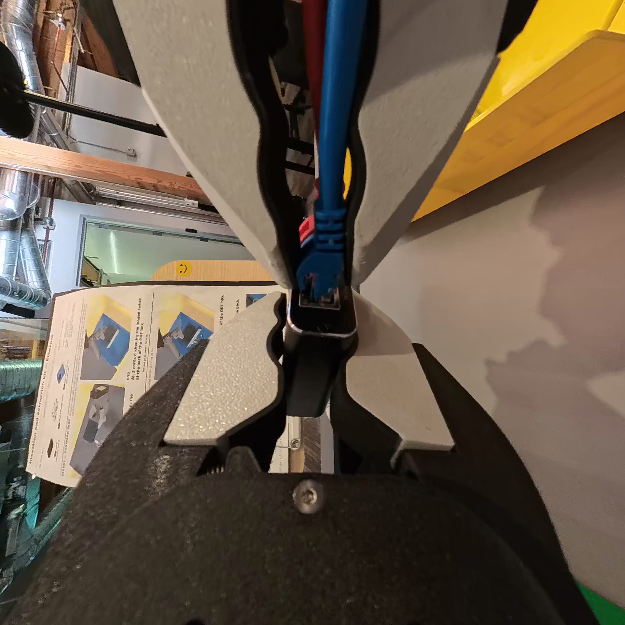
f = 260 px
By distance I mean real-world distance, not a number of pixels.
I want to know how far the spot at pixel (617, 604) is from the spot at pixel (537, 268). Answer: 243 mm
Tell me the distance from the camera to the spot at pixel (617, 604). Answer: 178 mm
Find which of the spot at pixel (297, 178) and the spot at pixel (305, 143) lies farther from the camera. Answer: The spot at pixel (297, 178)
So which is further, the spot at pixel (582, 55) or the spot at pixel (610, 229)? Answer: The spot at pixel (610, 229)
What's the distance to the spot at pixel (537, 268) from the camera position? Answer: 231 mm
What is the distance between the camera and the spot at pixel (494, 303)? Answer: 262 mm
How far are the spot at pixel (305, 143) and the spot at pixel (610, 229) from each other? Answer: 2665 mm
